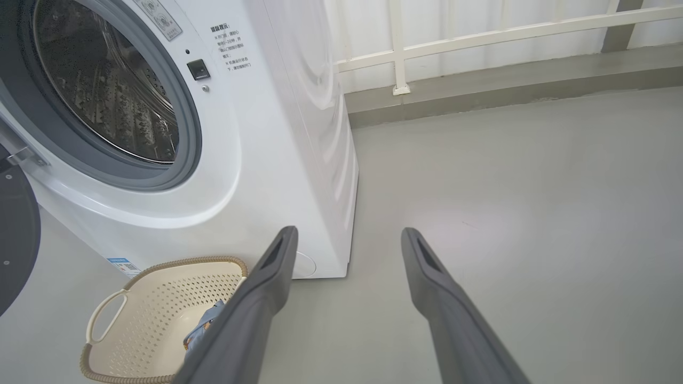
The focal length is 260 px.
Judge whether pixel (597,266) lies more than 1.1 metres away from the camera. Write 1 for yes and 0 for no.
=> 0
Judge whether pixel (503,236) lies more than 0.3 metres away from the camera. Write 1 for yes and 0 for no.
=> 1
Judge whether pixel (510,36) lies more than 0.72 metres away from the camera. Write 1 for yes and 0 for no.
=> 1
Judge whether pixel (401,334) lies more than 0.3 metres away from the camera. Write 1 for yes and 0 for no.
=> 1
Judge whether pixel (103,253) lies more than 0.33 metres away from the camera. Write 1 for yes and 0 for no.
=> 1
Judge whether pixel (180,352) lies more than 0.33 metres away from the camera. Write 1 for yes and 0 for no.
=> 1
